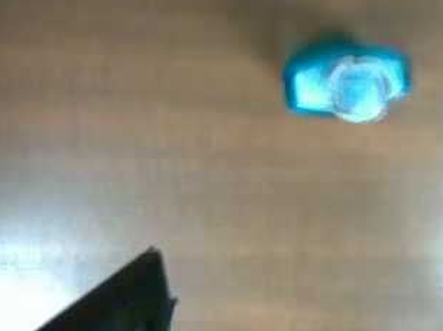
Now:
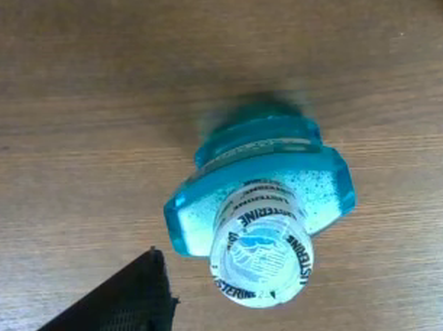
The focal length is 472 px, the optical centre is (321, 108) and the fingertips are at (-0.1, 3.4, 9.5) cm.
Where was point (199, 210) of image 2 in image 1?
[308, 73]
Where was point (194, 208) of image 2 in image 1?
[305, 72]
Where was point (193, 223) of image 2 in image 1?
[303, 81]
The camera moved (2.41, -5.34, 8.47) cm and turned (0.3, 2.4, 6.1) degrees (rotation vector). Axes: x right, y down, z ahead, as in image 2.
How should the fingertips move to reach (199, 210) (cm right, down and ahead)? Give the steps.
Same point in image 1: (308, 73)
Lens distortion: small
Corrected for the turn = (308, 73) rotated by (-0.3, -2.4, -6.1) degrees = (285, 78)
Parallax in y = 78 − 210 = -132 px
Pixels from centre = 78 − 108 = -30 px
Depth = (focal length × move down − pixels from centre × move ahead) / parallax = (472 × (-5.34) − (-30) × 8.47) / (-132) = (-2520.48 − (-254.1)) / (-132) = -2266.38 / (-132) = 17.2 cm
Right of the camera = (x − centre x) × depth / focal length = (199 − 321) × 17.2 / 472 = -4.4 cm
Down from the camera = (y − centre y) × depth / focal length = (210 − 108) × 17.2 / 472 = 3.7 cm
Offset = (right, down, depth) − fingertips = (-4.4, 3.7, 17.2) − (-0.1, 3.4, 9.5) = (-4.3, 0.3, 7.7) cm
Between the fingers? no
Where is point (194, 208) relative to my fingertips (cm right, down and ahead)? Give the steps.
Same point in image 1: (305, 72)
Lens distortion: small
Corrected for the turn = (305, 72) rotated by (-0.3, -2.4, -6.1) degrees = (282, 77)
Parallax in y = 77 − 208 = -131 px
Pixels from centre = 77 − 108 = -31 px
Depth = (focal length × move down − pixels from centre × move ahead) / parallax = (472 × (-5.34) − (-31) × 8.47) / (-131) = (-2520.48 − (-262.57)) / (-131) = -2257.91 / (-131) = 17.2 cm
Right of the camera = (x − centre x) × depth / focal length = (194 − 321) × 17.2 / 472 = -4.6 cm
Down from the camera = (y − centre y) × depth / focal length = (208 − 108) × 17.2 / 472 = 3.6 cm
Offset = (right, down, depth) − fingertips = (-4.6, 3.6, 17.2) − (-0.1, 3.4, 9.5) = (-4.5, 0.2, 7.7) cm
Between the fingers? no
